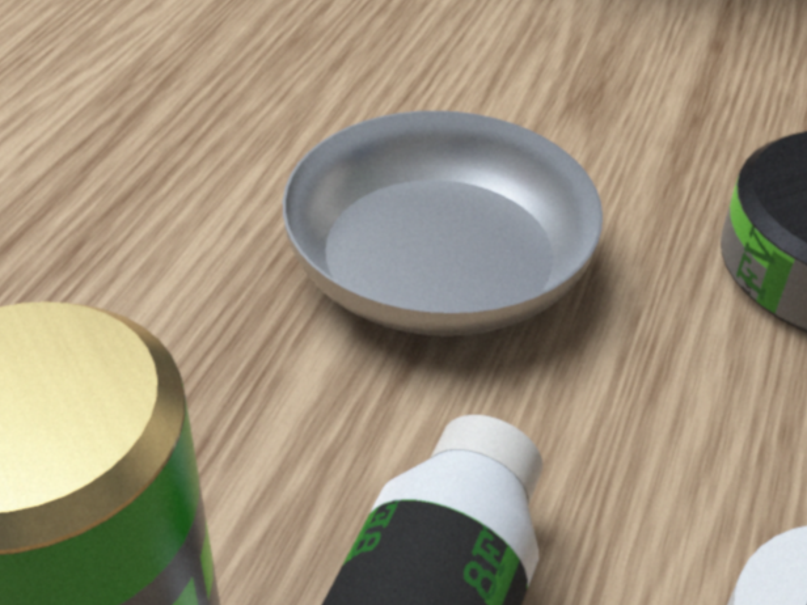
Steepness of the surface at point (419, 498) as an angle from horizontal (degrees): 21
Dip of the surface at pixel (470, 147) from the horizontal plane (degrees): 58
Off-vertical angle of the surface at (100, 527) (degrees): 3
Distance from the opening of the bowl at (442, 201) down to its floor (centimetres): 2.2
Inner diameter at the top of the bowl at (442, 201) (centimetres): 10.8
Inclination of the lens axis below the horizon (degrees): 44
